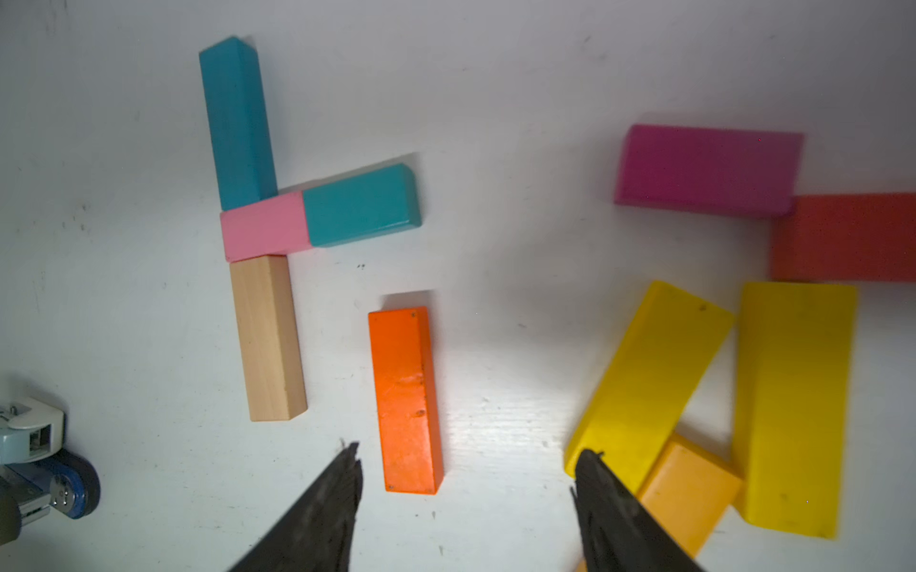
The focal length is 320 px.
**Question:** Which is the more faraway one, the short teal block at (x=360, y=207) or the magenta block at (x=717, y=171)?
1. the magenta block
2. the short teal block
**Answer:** 2

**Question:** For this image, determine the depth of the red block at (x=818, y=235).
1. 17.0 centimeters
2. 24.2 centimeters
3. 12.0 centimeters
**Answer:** 3

